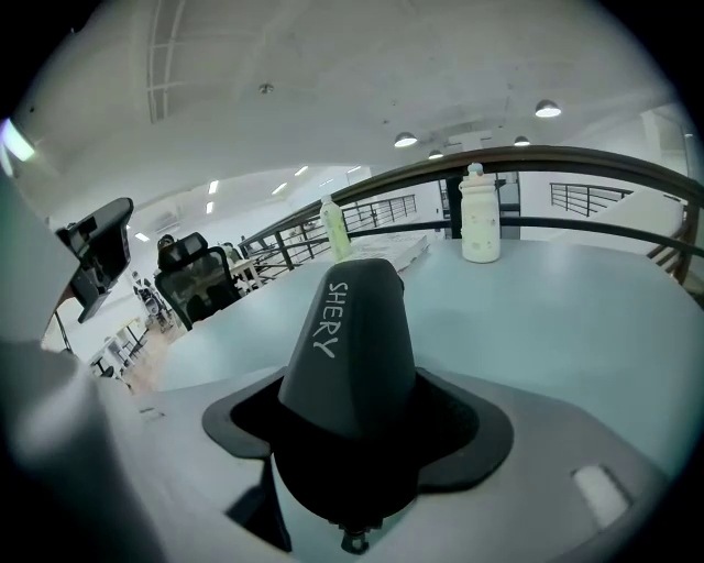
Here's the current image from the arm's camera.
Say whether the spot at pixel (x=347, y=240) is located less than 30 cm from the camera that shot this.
no
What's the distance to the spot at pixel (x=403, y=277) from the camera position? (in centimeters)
roughly 33.3 cm
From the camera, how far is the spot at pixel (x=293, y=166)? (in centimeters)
roughly 286.6 cm
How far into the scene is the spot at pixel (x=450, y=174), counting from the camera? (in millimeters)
roughly 444 mm
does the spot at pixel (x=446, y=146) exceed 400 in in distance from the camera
no
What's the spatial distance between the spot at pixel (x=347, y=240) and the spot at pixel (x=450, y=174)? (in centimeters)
roughly 41.5 cm
